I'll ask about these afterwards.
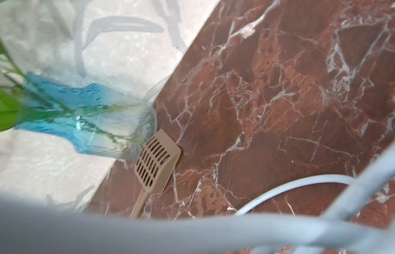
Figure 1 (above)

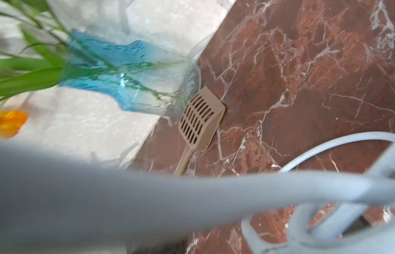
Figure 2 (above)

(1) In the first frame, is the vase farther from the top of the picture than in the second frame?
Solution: yes
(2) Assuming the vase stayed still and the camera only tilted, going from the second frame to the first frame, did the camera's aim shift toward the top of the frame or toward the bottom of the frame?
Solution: toward the top of the frame
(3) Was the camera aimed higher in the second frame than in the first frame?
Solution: no
